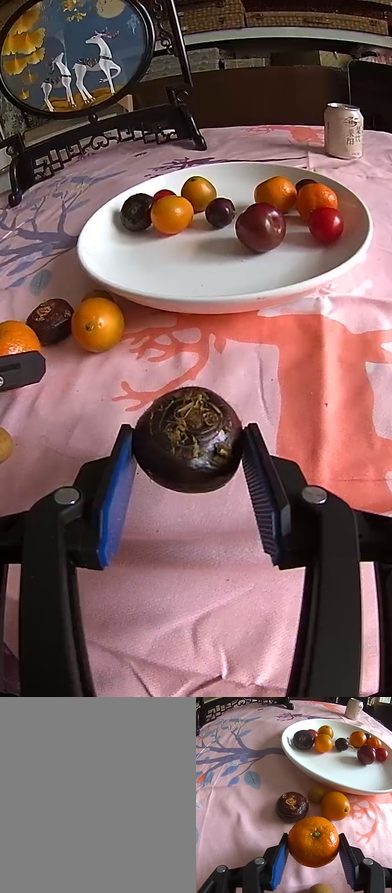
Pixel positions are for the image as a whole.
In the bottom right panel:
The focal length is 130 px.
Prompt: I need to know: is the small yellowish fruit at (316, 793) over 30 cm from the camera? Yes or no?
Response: no

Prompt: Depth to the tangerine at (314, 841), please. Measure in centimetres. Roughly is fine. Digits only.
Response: 10

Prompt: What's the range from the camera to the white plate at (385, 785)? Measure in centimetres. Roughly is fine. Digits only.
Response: 19

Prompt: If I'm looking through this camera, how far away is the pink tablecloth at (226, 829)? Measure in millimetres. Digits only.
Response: 150

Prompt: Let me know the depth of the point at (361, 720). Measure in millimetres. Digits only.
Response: 451

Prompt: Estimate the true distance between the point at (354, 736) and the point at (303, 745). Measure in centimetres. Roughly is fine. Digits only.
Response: 13

